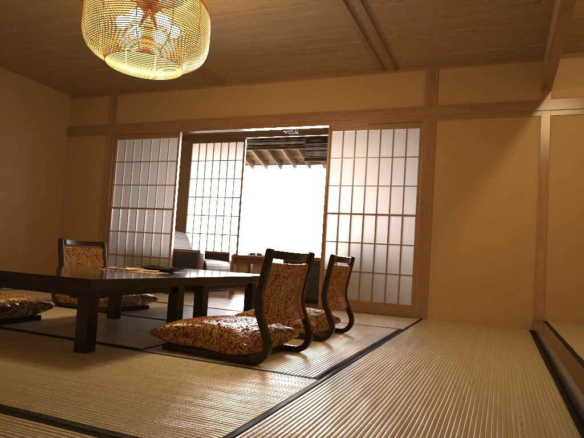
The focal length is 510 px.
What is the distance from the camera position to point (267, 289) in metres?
2.39

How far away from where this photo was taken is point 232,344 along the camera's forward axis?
2.36m

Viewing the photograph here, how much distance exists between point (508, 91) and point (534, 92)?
22cm

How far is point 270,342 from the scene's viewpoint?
2.31 metres

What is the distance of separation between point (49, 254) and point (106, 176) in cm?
129

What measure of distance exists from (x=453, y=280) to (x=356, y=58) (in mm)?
2351

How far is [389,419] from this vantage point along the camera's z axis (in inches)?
65.4

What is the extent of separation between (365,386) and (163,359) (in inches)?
37.1

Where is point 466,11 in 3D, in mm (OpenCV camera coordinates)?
(1351, -1691, 3922)

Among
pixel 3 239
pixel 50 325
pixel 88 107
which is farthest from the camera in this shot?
pixel 88 107

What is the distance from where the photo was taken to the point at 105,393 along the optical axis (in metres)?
1.75

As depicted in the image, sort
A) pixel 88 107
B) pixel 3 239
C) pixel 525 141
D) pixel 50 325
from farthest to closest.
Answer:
pixel 88 107, pixel 3 239, pixel 525 141, pixel 50 325

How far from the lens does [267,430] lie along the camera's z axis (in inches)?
58.2

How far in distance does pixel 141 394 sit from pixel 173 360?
0.57 m

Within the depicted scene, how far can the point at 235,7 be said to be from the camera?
4101mm

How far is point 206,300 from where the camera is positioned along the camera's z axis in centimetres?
333

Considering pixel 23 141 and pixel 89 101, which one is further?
pixel 89 101

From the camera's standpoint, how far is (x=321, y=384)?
6.78 feet

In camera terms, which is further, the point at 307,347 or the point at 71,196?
the point at 71,196

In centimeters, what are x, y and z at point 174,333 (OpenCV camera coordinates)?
(-58, 52, 251)

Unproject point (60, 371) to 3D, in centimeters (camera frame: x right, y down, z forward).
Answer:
(-92, 56, 201)

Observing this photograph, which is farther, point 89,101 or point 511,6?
point 89,101

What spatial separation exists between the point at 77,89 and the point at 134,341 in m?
4.92
